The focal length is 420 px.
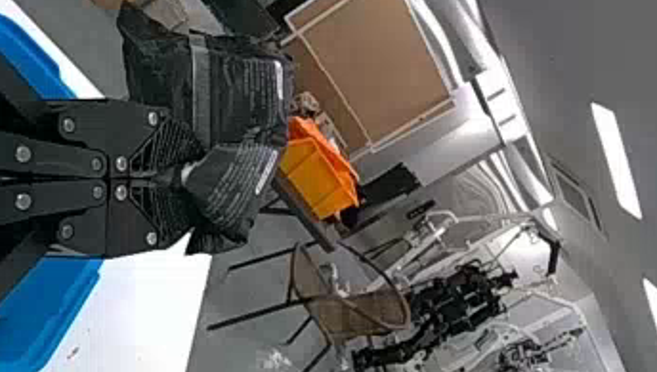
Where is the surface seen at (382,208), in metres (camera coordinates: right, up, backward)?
(0.700, -0.293, -5.368)

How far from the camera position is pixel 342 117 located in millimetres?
3788

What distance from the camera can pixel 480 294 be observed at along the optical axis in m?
2.947

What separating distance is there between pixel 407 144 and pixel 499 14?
6.547 ft

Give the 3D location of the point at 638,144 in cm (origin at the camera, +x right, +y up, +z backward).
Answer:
(246.9, 33.5, -324.1)

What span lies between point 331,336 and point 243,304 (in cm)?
56.5

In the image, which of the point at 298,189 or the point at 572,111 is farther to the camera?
the point at 572,111

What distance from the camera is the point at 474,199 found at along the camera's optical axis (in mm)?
5279

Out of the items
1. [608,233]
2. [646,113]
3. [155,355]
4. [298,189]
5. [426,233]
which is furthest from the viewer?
[608,233]

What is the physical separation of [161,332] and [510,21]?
437.1 cm

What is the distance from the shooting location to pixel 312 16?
3.370m

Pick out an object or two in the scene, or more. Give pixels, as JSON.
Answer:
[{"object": "crumpled black packet", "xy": [241, 100]}]

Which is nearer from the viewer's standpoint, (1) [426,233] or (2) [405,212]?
(1) [426,233]

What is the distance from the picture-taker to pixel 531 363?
365.2cm

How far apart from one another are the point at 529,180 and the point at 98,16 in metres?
5.020

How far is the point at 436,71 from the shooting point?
12.310ft

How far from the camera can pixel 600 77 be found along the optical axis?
3.211 m

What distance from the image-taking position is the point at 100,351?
1.393 feet
